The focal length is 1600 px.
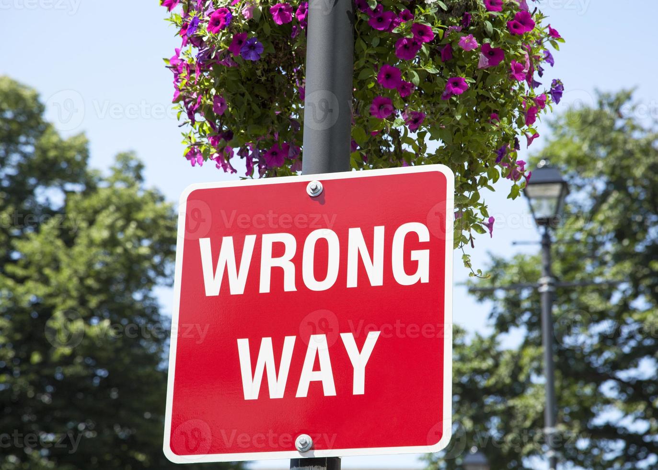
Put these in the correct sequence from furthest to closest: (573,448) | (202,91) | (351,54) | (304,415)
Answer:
(573,448) → (202,91) → (351,54) → (304,415)

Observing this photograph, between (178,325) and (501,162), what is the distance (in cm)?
214

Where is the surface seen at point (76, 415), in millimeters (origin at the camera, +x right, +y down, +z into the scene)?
(-7115, 5093, 45219)

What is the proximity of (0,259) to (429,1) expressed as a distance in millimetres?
44953

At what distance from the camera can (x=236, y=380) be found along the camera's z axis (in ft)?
12.8

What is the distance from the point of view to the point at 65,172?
173 feet

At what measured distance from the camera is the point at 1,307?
4416 centimetres

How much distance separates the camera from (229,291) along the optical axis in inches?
161

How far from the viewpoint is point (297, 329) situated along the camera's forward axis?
153 inches

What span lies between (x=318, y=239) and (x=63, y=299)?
136 feet

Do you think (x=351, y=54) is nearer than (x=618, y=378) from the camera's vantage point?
Yes

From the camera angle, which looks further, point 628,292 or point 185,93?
point 628,292

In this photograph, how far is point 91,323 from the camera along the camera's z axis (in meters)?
46.1

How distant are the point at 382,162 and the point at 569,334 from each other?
39864 mm

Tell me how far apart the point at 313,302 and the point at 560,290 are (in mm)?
43083

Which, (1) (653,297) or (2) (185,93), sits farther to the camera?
(1) (653,297)

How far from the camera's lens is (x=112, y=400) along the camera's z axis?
46500mm

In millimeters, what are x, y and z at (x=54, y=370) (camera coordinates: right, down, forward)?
(-7673, 3776, 44844)

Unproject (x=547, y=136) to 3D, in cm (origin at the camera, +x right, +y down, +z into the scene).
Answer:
(712, -321, 5222)

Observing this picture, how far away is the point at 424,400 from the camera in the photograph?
361 cm

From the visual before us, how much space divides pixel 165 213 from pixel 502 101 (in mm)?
45270

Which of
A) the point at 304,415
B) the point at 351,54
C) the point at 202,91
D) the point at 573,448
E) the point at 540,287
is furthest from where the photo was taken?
the point at 573,448

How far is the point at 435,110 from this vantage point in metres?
5.43
